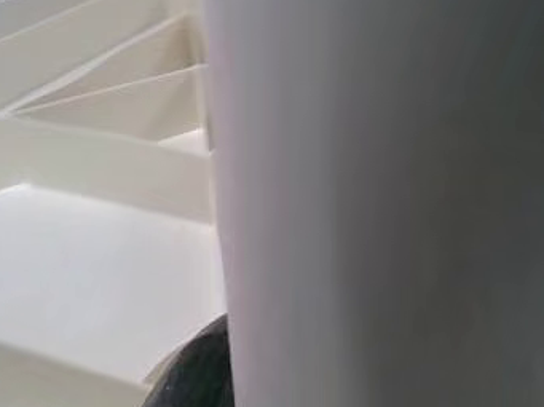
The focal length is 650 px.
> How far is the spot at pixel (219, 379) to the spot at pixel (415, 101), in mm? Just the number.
37
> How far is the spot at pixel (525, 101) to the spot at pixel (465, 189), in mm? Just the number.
7
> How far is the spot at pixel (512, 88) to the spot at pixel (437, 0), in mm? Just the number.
7
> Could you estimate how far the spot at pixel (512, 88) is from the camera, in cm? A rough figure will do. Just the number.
4
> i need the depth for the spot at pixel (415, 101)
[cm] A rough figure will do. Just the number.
4
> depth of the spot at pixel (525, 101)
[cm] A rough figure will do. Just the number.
4
